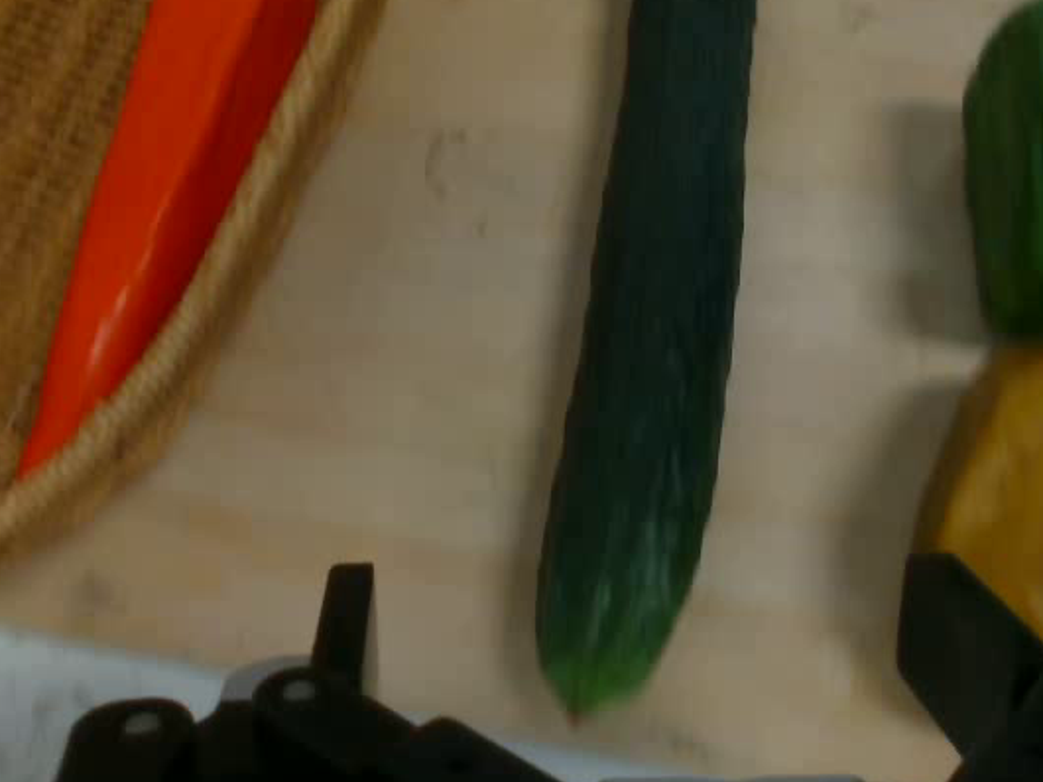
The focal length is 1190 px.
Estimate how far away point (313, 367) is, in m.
0.345
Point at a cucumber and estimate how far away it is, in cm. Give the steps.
Location: (634, 477)
Endpoints: (582, 337), (728, 361)
Size in the image = √((728 − 582)² + (361 − 337)²) = 148 px
Real size ≈ 3.8 cm
Depth = focal length × real size ÷ size in the image = 1190 × 3.8 ÷ 148 = 30.6 cm
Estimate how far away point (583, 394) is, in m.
0.306
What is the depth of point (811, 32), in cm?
36.8
